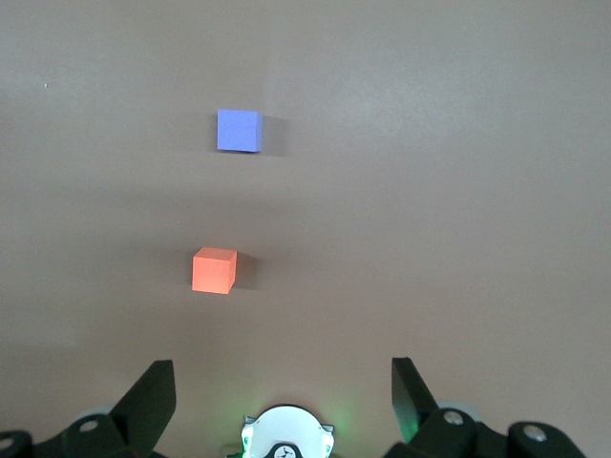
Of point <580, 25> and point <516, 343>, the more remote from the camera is point <516, 343>.
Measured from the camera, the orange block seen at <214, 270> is 62 centimeters away.
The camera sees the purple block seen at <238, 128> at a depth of 57 centimeters.
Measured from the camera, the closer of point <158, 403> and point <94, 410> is point <158, 403>.
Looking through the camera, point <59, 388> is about 77 centimeters away.
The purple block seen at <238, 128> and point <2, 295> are 59 centimeters apart.
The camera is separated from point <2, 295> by 72 centimeters.
